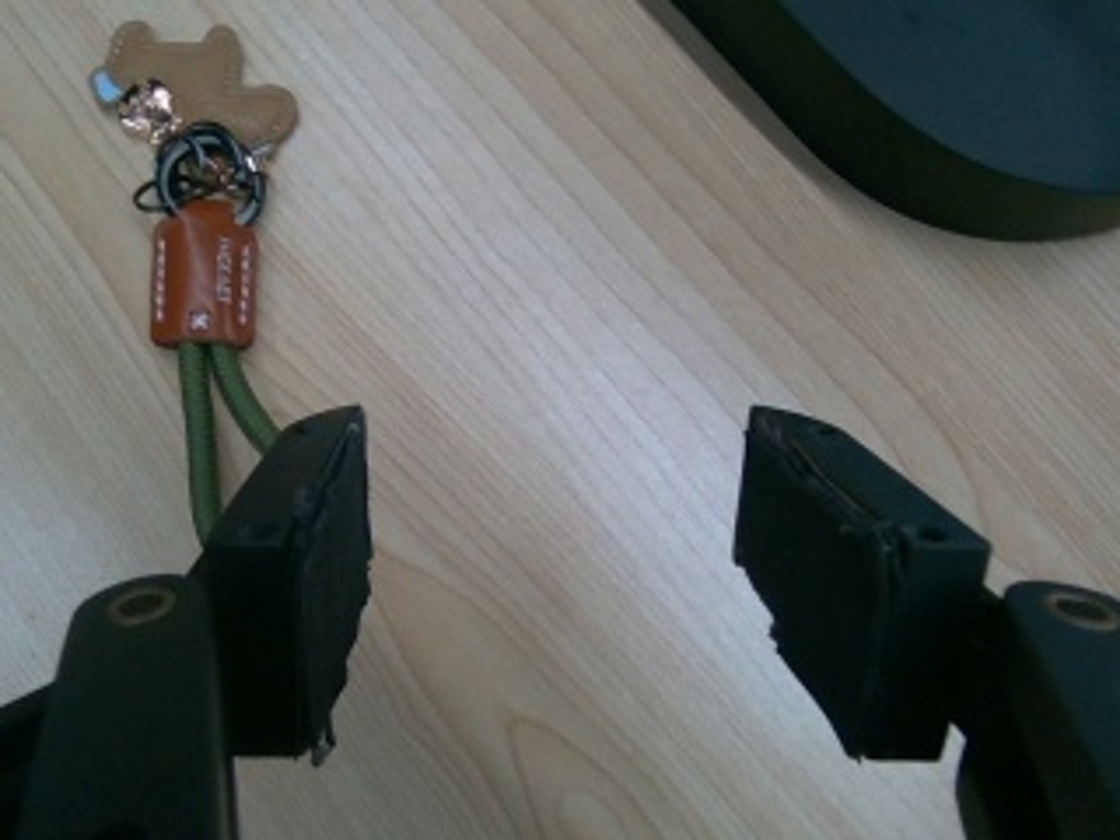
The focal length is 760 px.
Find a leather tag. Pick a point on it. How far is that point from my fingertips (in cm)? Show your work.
Where the fingertips would meet: at (549, 463), depth ≈ 11.2 cm
Leather tag: at (204, 271), depth ≈ 19.0 cm
Ahead = object depth - fingertip depth = 19.0 - 11.2 = 7.8 cm
Right of the fingertips ≈ -8.0 cm
Down from the fingertips ≈ -4.4 cm
Distance = √(ahead² + right² + down²) = √(7.8² + (-8.0)² + (-4.4)²) = 12.0 cm
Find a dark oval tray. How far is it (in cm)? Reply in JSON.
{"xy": [1023, 117], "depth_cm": 21.0}
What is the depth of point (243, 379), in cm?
19.2
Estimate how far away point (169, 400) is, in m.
0.20
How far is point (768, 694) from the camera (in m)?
0.18
